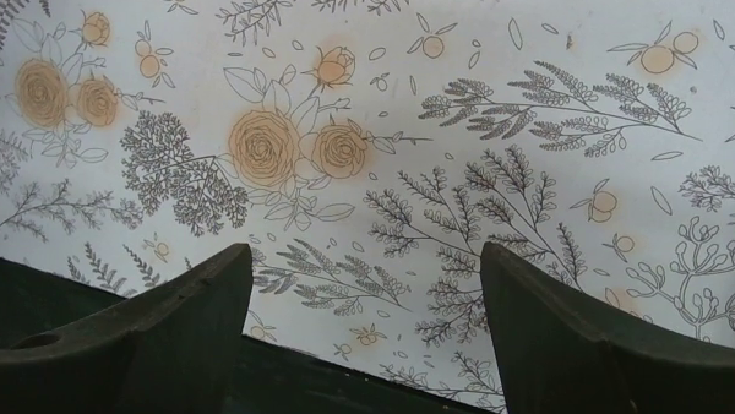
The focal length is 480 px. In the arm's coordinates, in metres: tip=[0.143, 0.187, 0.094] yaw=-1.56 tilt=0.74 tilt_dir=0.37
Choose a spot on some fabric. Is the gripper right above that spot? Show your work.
Fabric: at (363, 87)
Going straight down, the gripper lands at: (421, 204)
Gap right in the picture ≈ -0.027 m
Gap up in the picture ≈ 0.053 m
Picture right, in the arm's axes = (cos(yaw), sin(yaw)) = (cos(-1.56), sin(-1.56)) = (0.011, -1.000)
Picture up, in the arm's axes = (-sin(yaw), cos(yaw)) = (1.000, 0.011)
Move = gap right * picture right + gap up * picture up = -0.027 * (0.011, -1.000) + 0.053 * (1.000, 0.011) = (0.053, 0.028) m
Goal = tip + move = (0.143, 0.187) + (0.053, 0.028) = (0.196, 0.215) m
Length of the move = sqrt(0.053^2 + 0.028^2) = 0.060 m
Lined up (within 0.02 m)? 0.060 >= 0.02, so no
